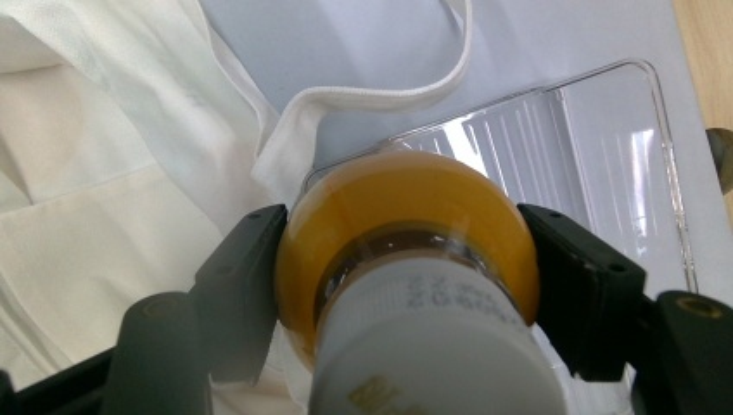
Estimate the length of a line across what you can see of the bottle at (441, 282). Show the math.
Actual size ≈ 5.9 cm
Edge pixels: (275, 285), (536, 281)
Size in the image = √((536 - 275)² + (285 - 281)²) = 261 px
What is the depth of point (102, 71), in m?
0.183
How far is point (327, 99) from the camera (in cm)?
18.1
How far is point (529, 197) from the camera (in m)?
0.244
